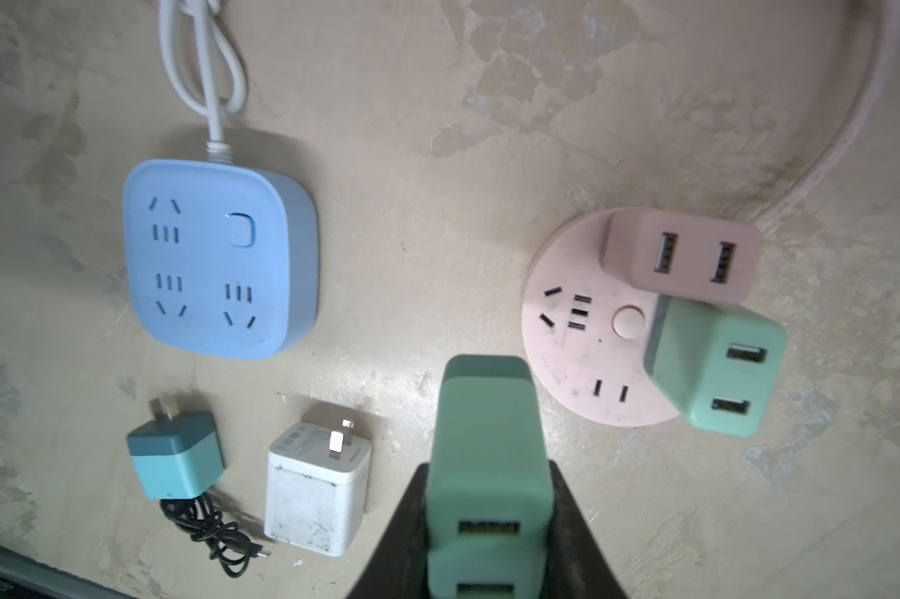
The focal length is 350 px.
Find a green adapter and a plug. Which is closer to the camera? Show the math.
Green adapter: pixel (714, 358), depth ≈ 12.0 cm
Plug: pixel (488, 407), depth ≈ 8.6 cm
Depths: 8.6 < 12.0
Closer: plug
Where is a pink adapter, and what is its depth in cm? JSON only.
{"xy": [682, 255], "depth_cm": 11.5}
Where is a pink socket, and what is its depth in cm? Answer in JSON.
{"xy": [564, 366], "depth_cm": 17.4}
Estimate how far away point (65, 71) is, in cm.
21.2
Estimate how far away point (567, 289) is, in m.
0.167
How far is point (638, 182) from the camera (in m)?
0.181
